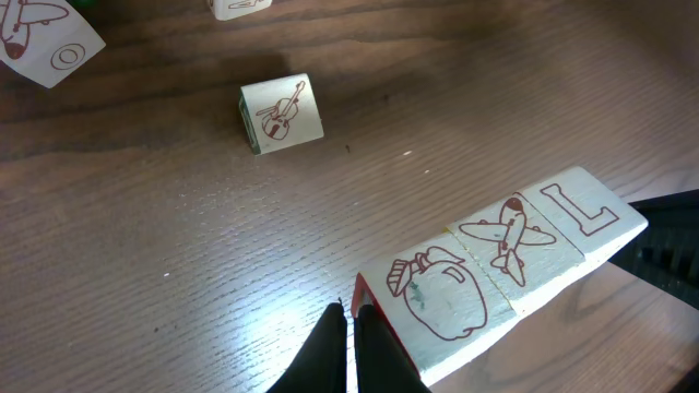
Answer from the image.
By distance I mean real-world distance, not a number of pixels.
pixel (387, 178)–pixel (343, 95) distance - 2.1 inches
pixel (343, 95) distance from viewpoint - 7.8 inches
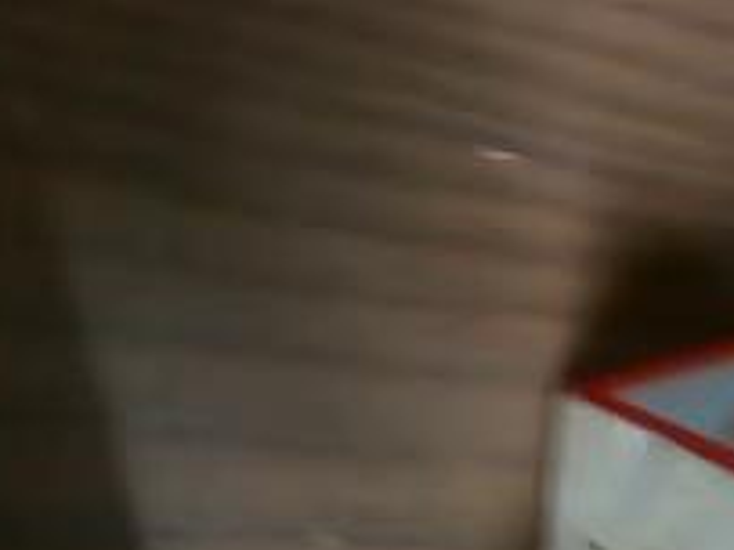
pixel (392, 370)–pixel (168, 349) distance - 0.8 inches
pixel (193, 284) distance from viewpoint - 3.4 inches
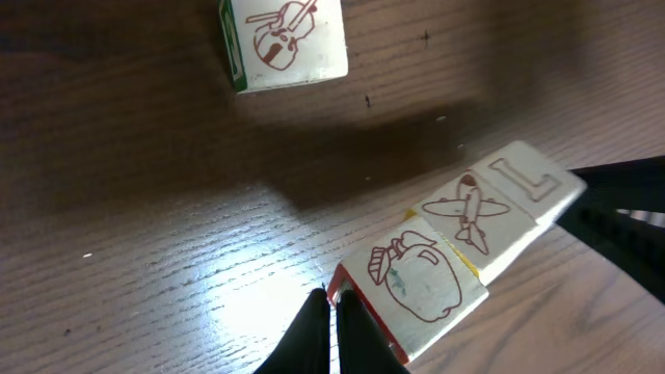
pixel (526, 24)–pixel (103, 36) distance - 6.9 inches
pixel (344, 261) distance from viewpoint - 3.5 inches
